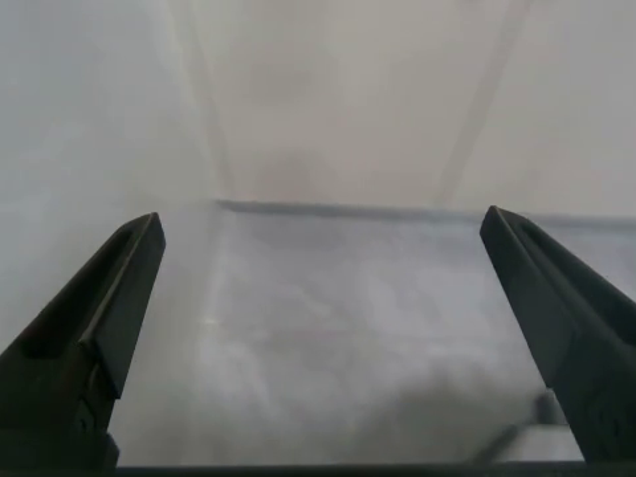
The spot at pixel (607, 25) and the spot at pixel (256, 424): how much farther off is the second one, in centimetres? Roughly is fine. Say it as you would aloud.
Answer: twenty centimetres
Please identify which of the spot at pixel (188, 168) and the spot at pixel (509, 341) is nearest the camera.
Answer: the spot at pixel (188, 168)
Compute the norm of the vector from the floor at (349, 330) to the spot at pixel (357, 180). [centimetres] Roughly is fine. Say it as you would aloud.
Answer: twenty-eight centimetres
